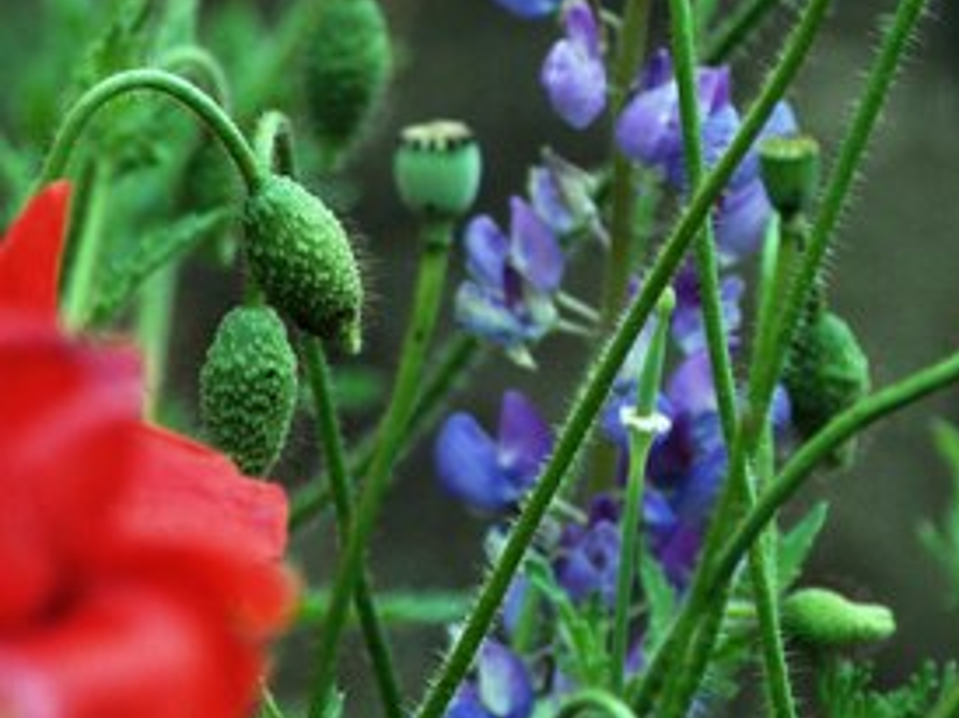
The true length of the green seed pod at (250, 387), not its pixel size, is 1.9cm.
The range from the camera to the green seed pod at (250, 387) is 71.2cm.
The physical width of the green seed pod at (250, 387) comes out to 1.1cm.
